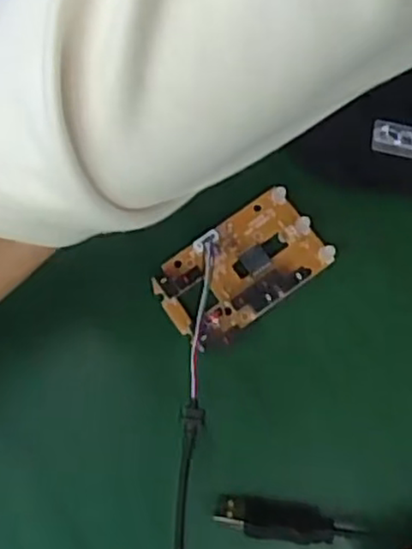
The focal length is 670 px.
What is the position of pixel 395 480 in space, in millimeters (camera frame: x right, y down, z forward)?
(79, 84, 321)

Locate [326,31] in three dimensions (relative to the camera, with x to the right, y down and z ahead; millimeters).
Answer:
(26, -53, 142)

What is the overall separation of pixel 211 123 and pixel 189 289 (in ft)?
0.544

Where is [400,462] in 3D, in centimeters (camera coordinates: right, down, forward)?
(8.2, 7.7, 32.3)

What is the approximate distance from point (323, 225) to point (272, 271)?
0.034m

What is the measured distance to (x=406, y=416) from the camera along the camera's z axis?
325 mm

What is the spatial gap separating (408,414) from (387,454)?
1.9 centimetres

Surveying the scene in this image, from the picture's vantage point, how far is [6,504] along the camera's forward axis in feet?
1.000

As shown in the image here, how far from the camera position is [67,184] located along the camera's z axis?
0.544 feet

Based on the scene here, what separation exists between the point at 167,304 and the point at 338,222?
0.091m

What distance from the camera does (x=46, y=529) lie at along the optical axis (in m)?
0.304

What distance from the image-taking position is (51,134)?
0.159 metres

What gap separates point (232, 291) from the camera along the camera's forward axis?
321mm

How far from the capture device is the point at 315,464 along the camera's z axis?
1.058ft

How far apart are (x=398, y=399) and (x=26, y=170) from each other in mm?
220

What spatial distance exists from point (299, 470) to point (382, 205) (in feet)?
0.415

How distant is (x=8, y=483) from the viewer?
0.308 m

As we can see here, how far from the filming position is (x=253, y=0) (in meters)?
0.135
